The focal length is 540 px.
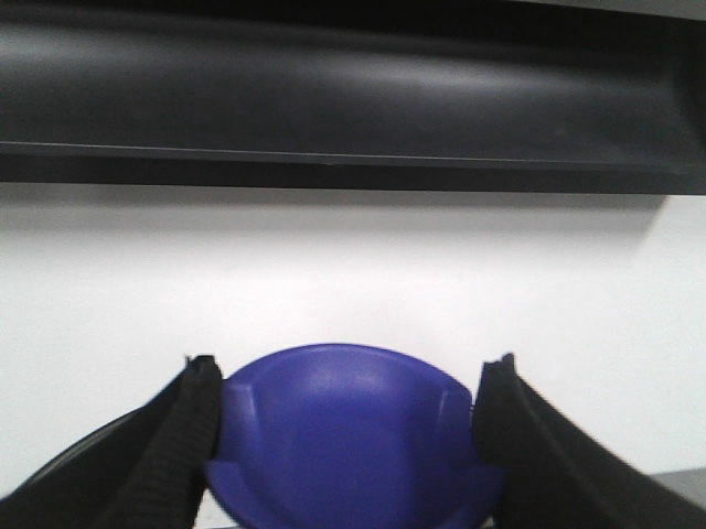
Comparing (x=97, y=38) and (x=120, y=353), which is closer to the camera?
(x=97, y=38)

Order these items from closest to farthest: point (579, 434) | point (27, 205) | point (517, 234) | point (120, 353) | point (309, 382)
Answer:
point (579, 434)
point (309, 382)
point (27, 205)
point (120, 353)
point (517, 234)

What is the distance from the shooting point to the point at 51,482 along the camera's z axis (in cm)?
6.8

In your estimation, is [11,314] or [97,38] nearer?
[97,38]

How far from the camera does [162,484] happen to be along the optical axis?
7.9cm

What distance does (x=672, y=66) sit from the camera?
41.0cm

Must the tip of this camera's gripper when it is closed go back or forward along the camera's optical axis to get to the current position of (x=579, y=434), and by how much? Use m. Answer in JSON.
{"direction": "back", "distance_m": 0.030}

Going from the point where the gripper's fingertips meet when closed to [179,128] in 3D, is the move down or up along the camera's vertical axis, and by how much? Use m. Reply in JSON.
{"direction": "up", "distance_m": 0.100}

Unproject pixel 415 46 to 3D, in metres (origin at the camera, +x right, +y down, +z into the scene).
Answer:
(0.041, -0.131, 0.365)

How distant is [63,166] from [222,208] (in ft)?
0.378

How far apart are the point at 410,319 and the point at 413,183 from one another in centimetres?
14.1

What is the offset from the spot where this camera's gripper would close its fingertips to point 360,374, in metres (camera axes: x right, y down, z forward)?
(0.002, -0.002, 0.013)

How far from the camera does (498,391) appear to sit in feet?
0.331

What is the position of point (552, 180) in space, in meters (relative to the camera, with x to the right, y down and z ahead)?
(0.136, -0.043, 0.375)

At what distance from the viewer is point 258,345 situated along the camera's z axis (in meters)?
0.430

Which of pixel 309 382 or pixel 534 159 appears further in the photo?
pixel 534 159

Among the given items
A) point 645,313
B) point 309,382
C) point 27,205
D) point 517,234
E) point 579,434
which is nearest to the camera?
point 579,434

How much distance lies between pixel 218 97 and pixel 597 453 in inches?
11.75

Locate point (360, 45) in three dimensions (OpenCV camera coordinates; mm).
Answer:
(4, -128, 355)

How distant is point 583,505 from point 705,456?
2.030 ft

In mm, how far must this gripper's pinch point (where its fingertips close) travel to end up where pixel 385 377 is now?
14

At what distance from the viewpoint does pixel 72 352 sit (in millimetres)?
401

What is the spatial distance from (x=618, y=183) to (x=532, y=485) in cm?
34.9

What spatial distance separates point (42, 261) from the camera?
37.9 cm

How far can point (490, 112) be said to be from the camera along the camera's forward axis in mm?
373

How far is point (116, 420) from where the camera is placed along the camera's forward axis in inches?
16.60

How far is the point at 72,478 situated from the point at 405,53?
34.0 centimetres
